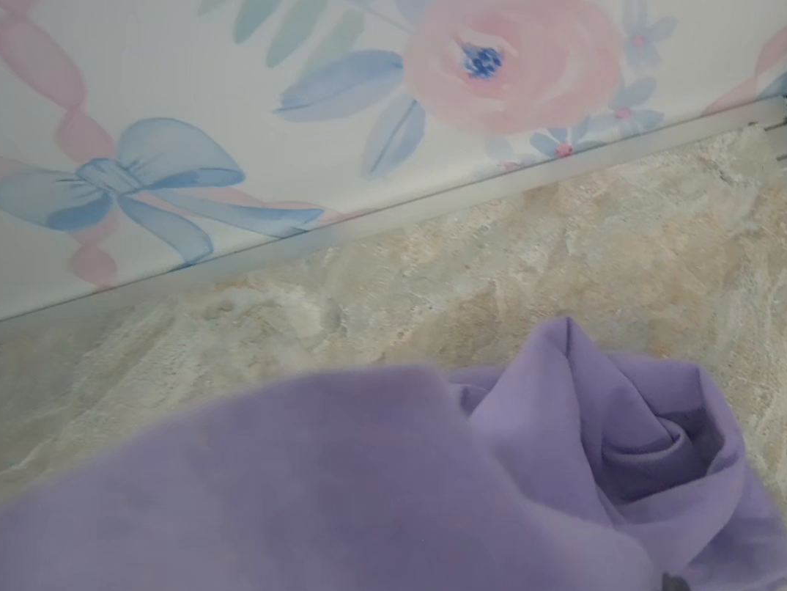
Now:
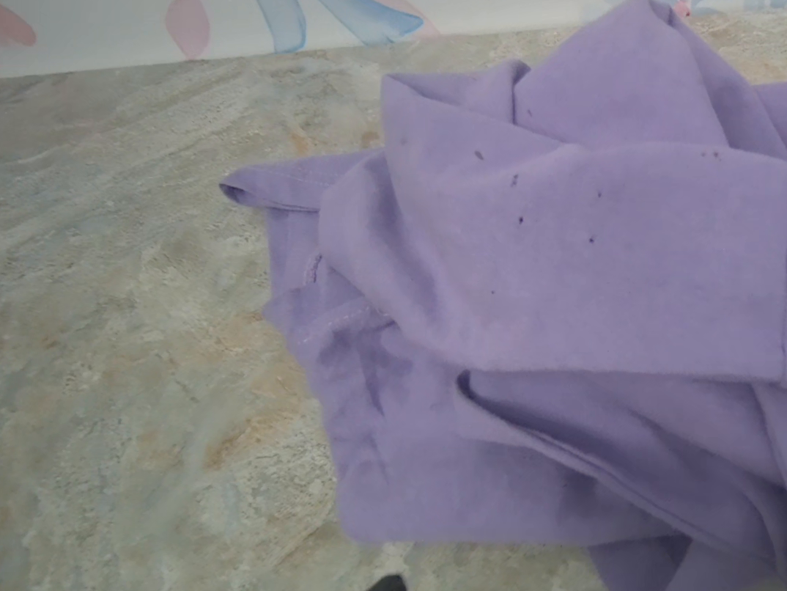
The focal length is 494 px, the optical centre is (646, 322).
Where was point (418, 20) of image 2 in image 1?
[318, 210]
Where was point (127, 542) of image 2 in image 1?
out of view
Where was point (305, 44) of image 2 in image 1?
[214, 250]
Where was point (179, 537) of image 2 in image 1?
out of view
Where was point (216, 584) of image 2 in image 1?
out of view
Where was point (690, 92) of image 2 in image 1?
[587, 475]
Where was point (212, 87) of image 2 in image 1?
[153, 341]
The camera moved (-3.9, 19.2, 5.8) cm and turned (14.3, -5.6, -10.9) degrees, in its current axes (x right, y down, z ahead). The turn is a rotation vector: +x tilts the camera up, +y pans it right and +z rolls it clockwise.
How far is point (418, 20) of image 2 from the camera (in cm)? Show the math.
In image 1: (318, 210)
Lens distortion: small, but non-square pixels can throw off triangulation
Estimated depth ≈ 37.9 cm
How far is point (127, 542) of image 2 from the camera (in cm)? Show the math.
In image 1: out of view, so can't triangulate
Estimated depth ≈ 17.8 cm
